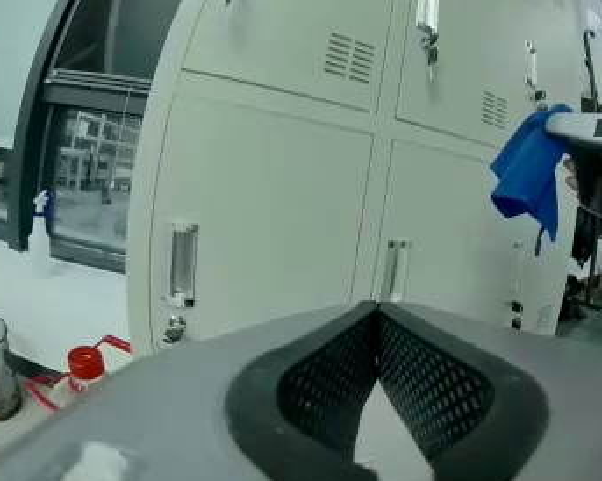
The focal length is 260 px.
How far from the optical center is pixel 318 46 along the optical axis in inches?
11.30

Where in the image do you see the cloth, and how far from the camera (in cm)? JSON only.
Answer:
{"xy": [527, 171], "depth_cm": 19.0}

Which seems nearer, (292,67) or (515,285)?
(292,67)

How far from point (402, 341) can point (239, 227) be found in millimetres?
264

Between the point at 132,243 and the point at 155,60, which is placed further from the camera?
the point at 155,60

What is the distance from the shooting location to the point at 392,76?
310 millimetres

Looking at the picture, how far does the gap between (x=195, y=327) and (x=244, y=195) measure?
0.179 m

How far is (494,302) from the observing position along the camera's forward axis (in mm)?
440

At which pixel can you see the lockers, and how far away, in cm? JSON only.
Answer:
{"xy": [299, 81], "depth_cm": 29.6}

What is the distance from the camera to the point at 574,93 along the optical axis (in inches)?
14.69

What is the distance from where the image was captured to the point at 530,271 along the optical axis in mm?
447

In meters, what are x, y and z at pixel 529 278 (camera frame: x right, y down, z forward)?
(0.481, 0.110, 0.451)

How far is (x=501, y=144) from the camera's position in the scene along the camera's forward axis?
1.194 feet

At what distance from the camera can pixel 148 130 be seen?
28.3cm

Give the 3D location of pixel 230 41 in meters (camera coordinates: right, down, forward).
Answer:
(-0.099, -0.234, 0.271)

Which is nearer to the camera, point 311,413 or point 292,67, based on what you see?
point 311,413

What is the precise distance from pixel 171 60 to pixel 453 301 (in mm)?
548

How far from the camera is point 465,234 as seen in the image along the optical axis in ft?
1.279

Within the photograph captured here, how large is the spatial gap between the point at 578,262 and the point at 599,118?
3.805 feet
